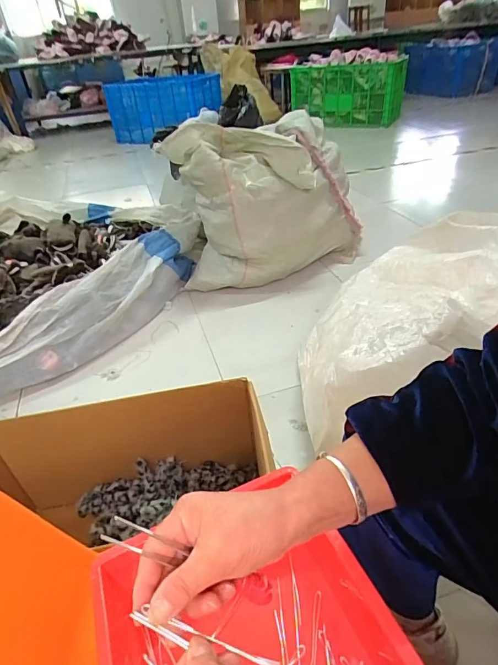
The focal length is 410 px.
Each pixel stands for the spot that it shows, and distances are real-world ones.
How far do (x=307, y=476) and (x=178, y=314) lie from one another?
121.7 cm

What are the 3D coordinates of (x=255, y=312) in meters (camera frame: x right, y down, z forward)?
(0.024, -0.071, 1.466)

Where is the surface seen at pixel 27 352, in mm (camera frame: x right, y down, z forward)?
(-646, 57, 1206)

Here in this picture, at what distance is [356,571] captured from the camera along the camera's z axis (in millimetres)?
390

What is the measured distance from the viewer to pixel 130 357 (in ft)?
4.352

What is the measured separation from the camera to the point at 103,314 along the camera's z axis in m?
1.339

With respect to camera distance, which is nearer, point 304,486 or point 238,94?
point 304,486

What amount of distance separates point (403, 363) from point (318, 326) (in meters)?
0.413

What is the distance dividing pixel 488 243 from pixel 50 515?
1.214 metres

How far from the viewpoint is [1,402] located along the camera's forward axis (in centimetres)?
122.5

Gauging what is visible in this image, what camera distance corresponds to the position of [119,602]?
0.434m

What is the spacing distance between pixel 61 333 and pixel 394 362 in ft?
3.267

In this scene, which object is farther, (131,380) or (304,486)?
(131,380)

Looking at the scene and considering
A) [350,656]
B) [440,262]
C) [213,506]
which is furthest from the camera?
[440,262]

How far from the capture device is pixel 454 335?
586 millimetres

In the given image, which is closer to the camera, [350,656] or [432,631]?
[350,656]

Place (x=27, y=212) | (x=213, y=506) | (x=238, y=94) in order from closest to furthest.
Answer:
(x=213, y=506) → (x=238, y=94) → (x=27, y=212)

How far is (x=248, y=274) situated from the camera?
1.555m

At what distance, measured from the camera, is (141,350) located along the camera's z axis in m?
1.349

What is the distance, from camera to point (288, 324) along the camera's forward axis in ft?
4.673

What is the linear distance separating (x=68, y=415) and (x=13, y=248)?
1187mm

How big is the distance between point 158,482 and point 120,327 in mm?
675

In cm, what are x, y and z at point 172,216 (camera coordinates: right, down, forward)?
(-34.5, -51.8, 185.8)
